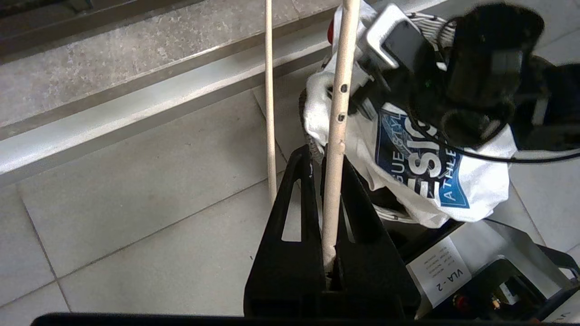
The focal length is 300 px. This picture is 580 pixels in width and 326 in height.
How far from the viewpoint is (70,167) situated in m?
0.703

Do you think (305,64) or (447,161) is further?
(305,64)

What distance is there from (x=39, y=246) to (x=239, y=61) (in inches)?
24.60

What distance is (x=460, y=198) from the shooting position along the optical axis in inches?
16.04

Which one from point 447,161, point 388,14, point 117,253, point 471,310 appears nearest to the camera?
point 388,14

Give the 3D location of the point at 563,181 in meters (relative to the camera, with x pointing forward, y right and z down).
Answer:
(0.934, 0.877, 0.049)

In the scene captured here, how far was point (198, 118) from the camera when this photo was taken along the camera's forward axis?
0.768 m

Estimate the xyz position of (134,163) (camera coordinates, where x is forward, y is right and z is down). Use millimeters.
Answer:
(729, -383, -6)

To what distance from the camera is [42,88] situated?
0.460 m

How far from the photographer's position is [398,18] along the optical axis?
1.012ft

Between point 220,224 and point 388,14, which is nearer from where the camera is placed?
point 388,14

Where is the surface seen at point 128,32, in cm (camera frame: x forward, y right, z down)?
(49.1, -26.8, -22.3)

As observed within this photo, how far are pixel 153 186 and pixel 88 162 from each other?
6.39 inches

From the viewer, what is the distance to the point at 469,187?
1.377 feet

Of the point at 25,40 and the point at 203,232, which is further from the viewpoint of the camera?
the point at 203,232

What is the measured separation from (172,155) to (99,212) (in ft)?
0.707

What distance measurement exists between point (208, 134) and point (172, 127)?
0.090m

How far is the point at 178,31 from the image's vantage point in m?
0.507

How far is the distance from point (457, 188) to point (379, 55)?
0.231m

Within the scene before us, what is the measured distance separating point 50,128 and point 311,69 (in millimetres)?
615

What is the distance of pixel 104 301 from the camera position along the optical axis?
68.9 cm

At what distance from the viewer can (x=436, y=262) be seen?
0.555 metres

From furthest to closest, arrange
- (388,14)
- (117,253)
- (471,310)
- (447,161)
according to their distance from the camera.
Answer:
(117,253) → (471,310) → (447,161) → (388,14)
